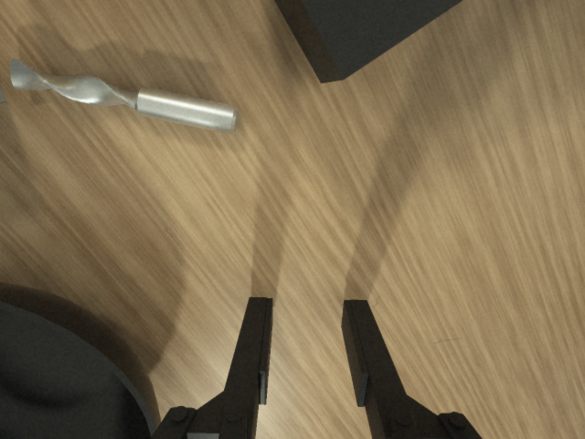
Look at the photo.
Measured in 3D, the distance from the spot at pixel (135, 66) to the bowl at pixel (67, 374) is 14.6 cm.
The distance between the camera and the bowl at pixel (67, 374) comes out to 16.3 cm.
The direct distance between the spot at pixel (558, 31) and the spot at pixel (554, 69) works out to 1.3 cm.
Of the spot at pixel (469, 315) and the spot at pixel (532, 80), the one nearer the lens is the spot at pixel (532, 80).
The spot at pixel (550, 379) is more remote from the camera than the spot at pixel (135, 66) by 5.7 cm.
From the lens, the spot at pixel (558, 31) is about 11.8 cm away.
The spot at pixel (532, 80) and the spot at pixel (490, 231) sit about 6.1 cm from each other.
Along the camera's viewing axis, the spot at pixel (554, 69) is 12.3 cm out.
